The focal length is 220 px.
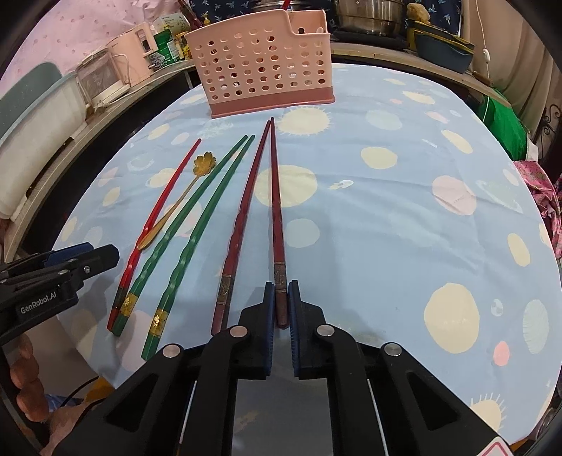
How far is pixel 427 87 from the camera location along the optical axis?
30.9 cm

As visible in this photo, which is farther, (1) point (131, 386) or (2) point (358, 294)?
(2) point (358, 294)

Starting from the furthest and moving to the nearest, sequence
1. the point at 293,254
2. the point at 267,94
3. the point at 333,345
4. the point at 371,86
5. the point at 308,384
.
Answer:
the point at 371,86 → the point at 267,94 → the point at 293,254 → the point at 308,384 → the point at 333,345

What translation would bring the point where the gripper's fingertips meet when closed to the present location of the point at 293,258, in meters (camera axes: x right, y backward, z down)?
(0.006, -0.010, -0.022)

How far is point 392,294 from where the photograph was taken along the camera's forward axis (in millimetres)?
115

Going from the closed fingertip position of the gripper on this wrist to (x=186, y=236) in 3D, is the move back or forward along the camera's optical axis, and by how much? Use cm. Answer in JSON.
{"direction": "forward", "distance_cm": 3.3}

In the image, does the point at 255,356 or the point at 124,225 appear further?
the point at 124,225

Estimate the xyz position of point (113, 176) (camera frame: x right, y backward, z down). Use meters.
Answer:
(-0.262, -0.254, -0.093)

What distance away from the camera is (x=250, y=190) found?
0.177 m

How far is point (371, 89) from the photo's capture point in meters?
0.280

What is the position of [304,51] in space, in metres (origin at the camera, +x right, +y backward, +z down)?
(0.027, -0.197, -0.230)

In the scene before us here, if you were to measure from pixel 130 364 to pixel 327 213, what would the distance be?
0.185 meters

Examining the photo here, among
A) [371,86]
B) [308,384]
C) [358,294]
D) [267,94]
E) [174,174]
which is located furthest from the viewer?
[371,86]

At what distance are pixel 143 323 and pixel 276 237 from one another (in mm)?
117

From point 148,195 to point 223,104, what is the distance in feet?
0.557

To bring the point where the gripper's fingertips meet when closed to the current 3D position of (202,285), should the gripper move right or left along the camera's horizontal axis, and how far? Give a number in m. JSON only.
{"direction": "left", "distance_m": 0.055}

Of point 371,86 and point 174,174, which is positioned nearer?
point 174,174

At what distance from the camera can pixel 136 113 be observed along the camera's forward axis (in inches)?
19.65

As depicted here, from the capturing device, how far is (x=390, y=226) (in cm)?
14.0

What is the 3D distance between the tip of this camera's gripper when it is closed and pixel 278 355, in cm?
3.7

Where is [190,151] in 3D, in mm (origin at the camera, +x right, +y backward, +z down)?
(-112, -235, -104)

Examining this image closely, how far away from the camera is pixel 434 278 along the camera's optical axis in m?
0.114

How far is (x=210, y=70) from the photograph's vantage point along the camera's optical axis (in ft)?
0.717

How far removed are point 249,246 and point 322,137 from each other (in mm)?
140

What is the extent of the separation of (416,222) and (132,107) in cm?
76.2

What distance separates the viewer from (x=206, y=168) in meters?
0.203

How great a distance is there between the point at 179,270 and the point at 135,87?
28.18 inches
